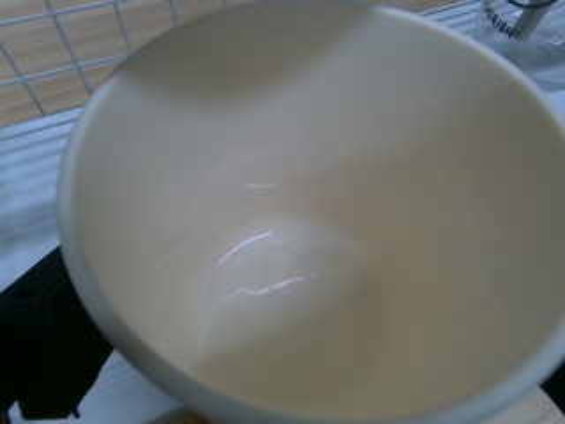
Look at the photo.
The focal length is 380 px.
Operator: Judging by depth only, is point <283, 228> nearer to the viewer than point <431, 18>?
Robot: yes
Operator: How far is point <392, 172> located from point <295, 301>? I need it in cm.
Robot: 4.7 centimetres
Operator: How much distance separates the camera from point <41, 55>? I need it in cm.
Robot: 23.1 centimetres
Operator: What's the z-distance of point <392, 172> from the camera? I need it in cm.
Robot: 10.5 centimetres
